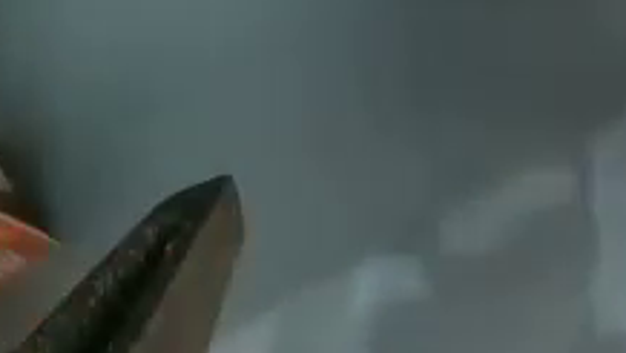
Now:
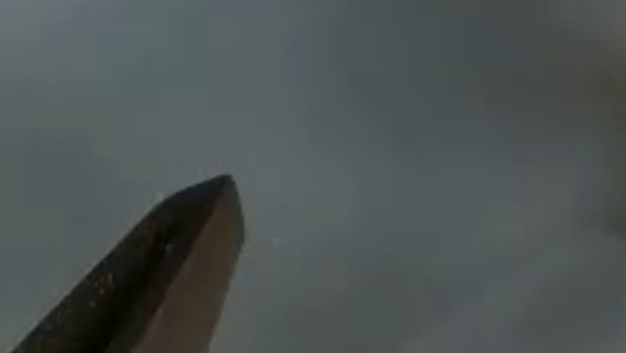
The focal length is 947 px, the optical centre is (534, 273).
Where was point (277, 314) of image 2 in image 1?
[440, 155]
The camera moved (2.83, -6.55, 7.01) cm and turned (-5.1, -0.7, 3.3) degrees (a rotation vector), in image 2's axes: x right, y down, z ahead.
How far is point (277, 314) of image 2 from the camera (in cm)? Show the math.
In image 1: (440, 155)
Lens distortion: small
Without the rotation = (440, 155) rotated by (5.1, 0.7, -3.3) degrees = (441, 74)
Disparity in y = 74 - 314 = -240 px
Pixels from centre = 74 - 273 = -199 px
Depth = (focal length × move down - pixels from centre × move ahead) / disparity = (947 × (-6.55) - (-199) × 7.01) / (-240) = (-6202.85 - (-1394.99)) / (-240) = -4807.86 / (-240) = 20.0 cm
